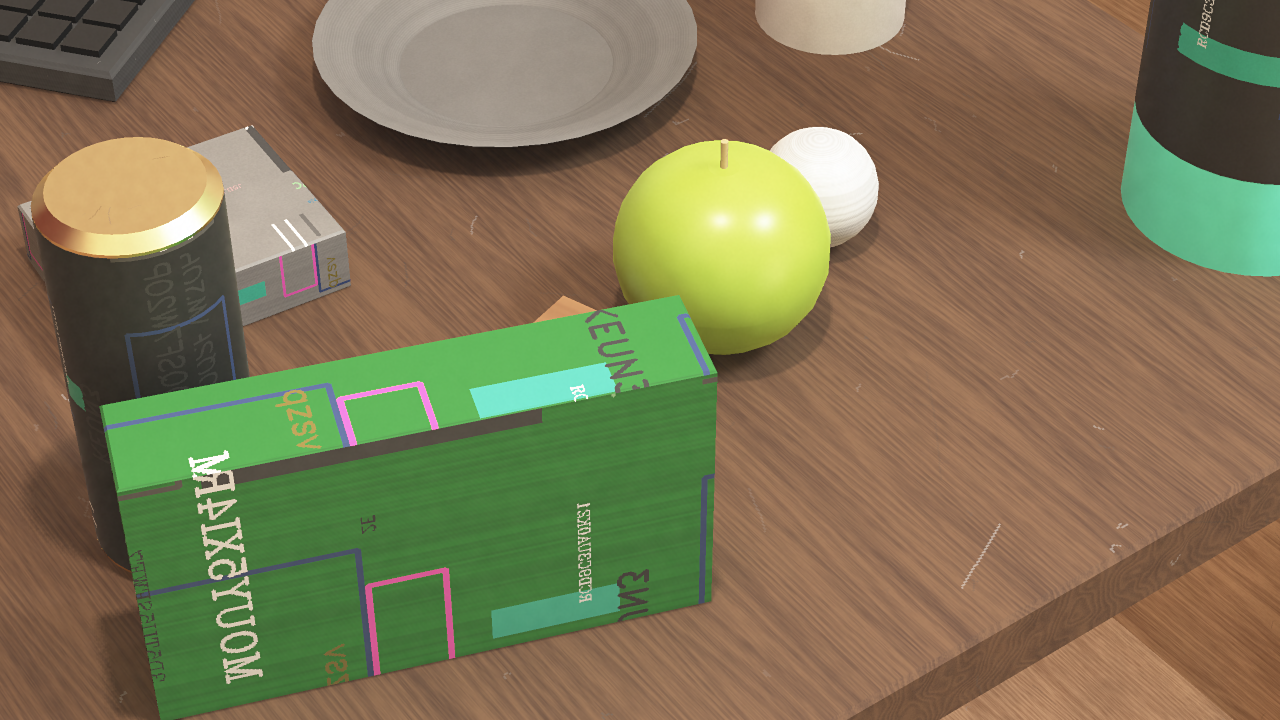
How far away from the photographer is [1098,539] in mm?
770

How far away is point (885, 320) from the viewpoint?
33.45 inches

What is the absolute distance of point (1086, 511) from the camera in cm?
77.9

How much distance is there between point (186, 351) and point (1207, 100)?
35.6 centimetres

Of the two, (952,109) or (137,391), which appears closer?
(137,391)

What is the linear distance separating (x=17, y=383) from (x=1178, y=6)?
0.407 metres

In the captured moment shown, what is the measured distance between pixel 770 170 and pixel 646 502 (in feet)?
0.474

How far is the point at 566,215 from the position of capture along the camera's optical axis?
894mm

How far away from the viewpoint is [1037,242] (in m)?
0.882

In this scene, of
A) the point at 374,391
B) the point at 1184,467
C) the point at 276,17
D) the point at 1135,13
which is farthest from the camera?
the point at 1135,13

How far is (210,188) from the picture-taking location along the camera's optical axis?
686 mm

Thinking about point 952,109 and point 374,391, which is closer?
point 374,391

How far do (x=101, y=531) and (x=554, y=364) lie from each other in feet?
0.529

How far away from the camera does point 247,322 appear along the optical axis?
2.776ft

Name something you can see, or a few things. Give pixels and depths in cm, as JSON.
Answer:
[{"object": "can", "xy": [135, 289], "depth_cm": 67.6}]

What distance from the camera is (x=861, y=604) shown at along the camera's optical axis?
74.9 centimetres

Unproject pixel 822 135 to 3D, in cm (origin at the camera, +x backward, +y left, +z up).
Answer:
(-85.8, -6.3, 7.8)

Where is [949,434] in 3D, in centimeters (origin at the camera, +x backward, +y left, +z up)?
(-80.6, -10.1, -2.4)
